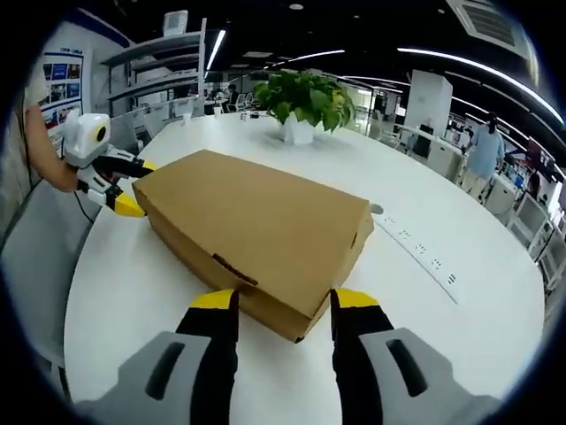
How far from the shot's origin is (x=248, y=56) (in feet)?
15.627

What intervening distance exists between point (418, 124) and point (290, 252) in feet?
18.674

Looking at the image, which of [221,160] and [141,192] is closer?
[141,192]

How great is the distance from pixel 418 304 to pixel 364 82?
276.71 inches

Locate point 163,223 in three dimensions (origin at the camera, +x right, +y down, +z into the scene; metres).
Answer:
(-0.130, 0.016, 0.171)

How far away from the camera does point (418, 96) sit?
343.3 centimetres

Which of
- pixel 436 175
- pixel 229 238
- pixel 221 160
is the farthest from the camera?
pixel 436 175

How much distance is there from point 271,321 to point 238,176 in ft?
0.536

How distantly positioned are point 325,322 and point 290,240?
0.109m

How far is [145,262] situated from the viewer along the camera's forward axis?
20.7 centimetres

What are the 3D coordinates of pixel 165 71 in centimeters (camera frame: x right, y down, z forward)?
(-307.2, -357.1, 309.6)

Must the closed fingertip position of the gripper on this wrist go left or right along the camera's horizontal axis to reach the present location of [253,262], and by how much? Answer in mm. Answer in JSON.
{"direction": "left", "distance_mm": 32}

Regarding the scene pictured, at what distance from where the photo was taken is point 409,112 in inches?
152.48

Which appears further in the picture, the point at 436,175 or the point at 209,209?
the point at 436,175

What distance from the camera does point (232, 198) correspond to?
180 mm

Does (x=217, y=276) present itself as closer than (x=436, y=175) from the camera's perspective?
Yes

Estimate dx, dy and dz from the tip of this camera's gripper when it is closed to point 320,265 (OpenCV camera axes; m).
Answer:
(0.013, -0.018, -0.008)

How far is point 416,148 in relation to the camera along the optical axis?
11.540ft

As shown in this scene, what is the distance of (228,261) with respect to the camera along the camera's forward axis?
119 mm

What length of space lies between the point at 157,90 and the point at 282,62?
15.895 ft

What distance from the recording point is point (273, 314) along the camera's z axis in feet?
0.390

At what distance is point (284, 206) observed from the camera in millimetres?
172

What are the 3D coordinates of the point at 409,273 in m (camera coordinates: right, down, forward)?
(0.183, 0.095, 0.218)

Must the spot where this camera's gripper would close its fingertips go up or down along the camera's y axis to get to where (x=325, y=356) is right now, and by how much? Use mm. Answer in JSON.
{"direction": "down", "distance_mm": 88}

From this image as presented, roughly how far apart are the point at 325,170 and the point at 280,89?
12.58 inches

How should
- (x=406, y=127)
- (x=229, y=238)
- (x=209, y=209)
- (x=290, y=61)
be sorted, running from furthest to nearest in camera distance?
1. (x=290, y=61)
2. (x=406, y=127)
3. (x=209, y=209)
4. (x=229, y=238)

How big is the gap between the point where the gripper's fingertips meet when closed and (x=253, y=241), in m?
0.047
